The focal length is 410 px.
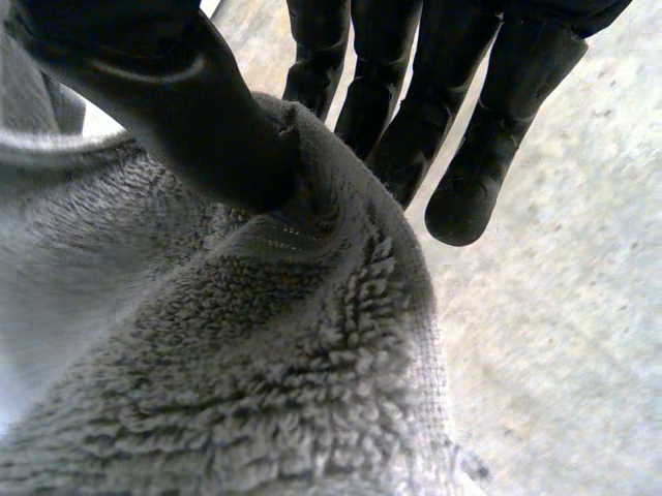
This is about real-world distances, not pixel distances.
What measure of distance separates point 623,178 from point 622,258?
12.0cm

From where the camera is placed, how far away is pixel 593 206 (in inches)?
24.13

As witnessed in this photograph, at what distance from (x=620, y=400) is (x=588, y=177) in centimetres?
33.7

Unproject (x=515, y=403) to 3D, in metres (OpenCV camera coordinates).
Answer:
(0.305, 0.258, 0.656)

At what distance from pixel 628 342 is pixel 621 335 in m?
0.013

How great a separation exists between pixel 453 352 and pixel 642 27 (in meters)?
0.569

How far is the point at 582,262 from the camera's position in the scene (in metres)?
0.618

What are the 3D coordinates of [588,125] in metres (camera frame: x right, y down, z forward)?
(0.398, -0.182, 0.616)

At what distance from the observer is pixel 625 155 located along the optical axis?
0.597 metres

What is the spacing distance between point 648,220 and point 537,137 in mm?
197

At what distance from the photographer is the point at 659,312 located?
57.9cm

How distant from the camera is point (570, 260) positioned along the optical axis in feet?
2.049

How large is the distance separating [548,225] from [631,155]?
0.149m

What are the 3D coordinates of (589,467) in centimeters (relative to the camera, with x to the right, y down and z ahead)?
(39.8, 33.9, 61.3)

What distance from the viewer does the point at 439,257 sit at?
27.82 inches

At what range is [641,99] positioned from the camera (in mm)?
589

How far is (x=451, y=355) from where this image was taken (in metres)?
0.698

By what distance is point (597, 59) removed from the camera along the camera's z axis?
24.08 inches
